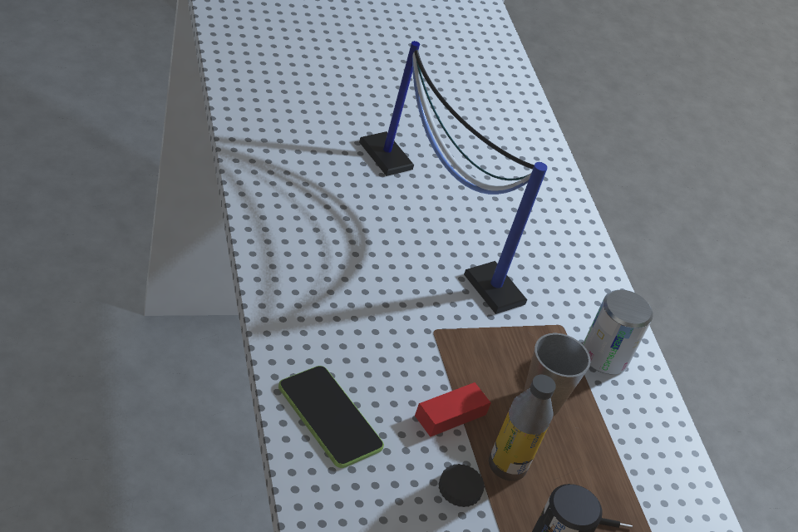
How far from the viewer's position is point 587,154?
383.9 cm

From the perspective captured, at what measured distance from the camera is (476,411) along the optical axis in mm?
1731

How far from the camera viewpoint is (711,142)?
158.37 inches

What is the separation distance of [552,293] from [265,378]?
49.5 cm

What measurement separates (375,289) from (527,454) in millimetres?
376

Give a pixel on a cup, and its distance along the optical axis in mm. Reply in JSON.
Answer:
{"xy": [560, 361], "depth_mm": 1774}

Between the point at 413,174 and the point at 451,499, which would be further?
the point at 413,174

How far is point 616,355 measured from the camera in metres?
1.828

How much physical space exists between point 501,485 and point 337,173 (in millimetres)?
626

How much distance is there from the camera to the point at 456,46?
2.389m

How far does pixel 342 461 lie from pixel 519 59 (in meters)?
1.044

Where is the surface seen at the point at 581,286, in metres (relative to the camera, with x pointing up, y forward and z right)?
(-0.032, 1.987, 0.285)

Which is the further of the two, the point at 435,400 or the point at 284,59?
the point at 284,59

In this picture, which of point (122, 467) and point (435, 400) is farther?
point (122, 467)

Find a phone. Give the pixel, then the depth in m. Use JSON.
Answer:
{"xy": [331, 416], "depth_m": 1.686}

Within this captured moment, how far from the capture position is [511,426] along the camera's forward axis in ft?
5.322

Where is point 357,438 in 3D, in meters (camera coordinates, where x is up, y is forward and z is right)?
(-0.226, 1.669, -0.055)

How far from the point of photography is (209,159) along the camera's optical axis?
106.43 inches

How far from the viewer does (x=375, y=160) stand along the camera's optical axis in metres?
2.091
